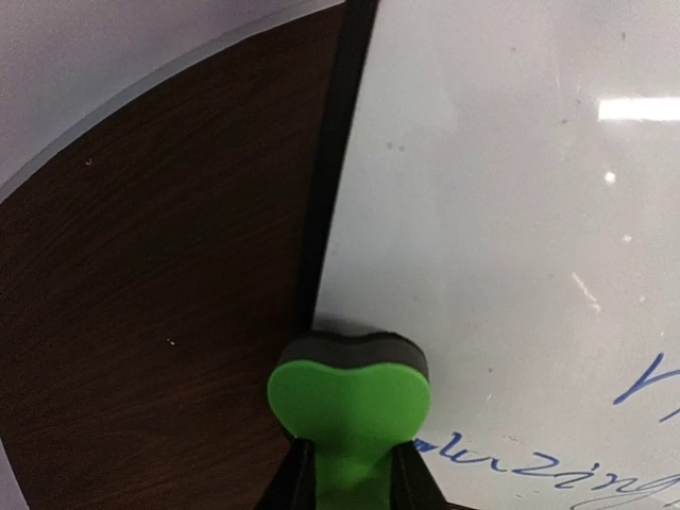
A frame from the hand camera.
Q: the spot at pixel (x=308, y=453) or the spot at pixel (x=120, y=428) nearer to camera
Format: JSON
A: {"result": "spot at pixel (x=308, y=453)"}
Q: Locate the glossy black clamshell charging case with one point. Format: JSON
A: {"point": null}
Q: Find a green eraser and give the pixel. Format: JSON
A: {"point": [349, 400]}
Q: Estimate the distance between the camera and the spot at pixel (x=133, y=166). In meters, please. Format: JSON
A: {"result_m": 0.211}
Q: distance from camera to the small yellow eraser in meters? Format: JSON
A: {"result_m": null}
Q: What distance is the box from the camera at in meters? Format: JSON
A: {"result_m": null}
